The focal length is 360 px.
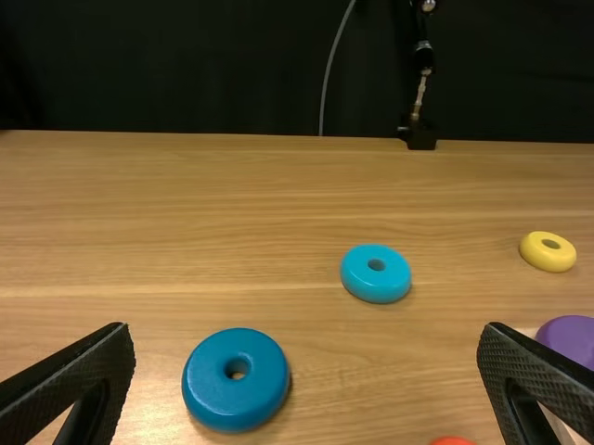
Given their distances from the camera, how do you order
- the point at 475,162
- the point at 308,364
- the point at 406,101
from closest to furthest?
the point at 308,364
the point at 475,162
the point at 406,101

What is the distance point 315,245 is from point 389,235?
0.274 feet

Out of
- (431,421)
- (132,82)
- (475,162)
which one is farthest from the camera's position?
(132,82)

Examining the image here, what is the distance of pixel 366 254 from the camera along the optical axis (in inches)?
12.87

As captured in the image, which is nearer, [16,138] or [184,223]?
[184,223]

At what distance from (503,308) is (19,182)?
21.24 inches

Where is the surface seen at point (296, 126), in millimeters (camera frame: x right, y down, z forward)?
(-6, -178, 687)

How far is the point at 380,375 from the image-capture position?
250 mm

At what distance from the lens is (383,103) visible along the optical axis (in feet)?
2.209

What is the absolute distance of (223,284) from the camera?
0.314 meters

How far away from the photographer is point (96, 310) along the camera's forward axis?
0.281 meters

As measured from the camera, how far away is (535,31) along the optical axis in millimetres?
638

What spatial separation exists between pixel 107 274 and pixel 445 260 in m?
0.315

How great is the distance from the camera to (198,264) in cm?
33.2

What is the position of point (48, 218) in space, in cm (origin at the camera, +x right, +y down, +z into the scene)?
(-26.2, -0.2, 37.5)

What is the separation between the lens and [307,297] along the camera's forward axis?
0.307 m

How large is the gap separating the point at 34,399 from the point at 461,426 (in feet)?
0.789

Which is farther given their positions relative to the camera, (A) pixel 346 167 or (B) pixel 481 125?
(B) pixel 481 125

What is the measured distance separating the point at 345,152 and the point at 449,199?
0.573 feet

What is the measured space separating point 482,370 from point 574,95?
83.6 centimetres

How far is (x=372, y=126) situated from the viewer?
69.5cm

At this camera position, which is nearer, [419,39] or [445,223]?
[445,223]

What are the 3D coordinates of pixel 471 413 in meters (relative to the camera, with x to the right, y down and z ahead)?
(0.110, 0.124, 0.231)
